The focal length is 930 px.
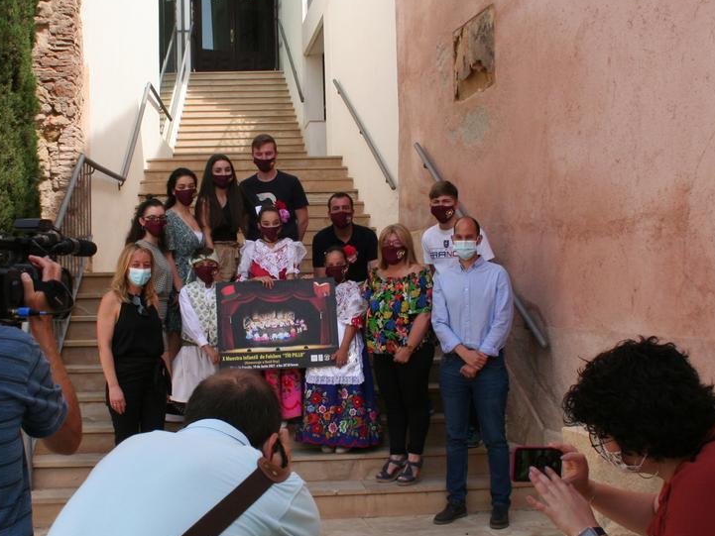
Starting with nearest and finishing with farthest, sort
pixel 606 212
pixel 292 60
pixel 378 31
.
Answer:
1. pixel 606 212
2. pixel 378 31
3. pixel 292 60

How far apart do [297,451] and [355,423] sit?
18.6 inches

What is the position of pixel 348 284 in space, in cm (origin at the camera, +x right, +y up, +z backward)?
(-6, -11, -610)

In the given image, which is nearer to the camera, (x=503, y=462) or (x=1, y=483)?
(x=1, y=483)

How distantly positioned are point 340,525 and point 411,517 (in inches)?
18.3

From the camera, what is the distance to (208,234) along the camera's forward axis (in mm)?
6390

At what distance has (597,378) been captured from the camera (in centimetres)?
217

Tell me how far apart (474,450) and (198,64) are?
15121mm

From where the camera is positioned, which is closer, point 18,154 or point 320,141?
point 18,154

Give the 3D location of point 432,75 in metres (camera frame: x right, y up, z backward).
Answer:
(0.64, 1.65, -8.04)

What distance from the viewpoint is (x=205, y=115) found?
1439cm

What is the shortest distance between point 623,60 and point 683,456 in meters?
3.35

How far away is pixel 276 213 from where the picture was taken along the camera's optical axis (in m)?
6.19

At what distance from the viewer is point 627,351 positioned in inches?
86.5

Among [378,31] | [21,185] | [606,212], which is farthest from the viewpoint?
[378,31]

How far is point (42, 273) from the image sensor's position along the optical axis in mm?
2330

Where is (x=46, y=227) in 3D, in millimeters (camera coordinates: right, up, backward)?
(-846, 111, -2460)

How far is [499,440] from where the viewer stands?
17.8 ft

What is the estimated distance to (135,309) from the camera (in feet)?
17.8

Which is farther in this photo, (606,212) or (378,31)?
(378,31)

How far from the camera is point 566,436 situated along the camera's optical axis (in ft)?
13.8

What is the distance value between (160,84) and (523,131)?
7.08 m

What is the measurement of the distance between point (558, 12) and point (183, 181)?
105 inches
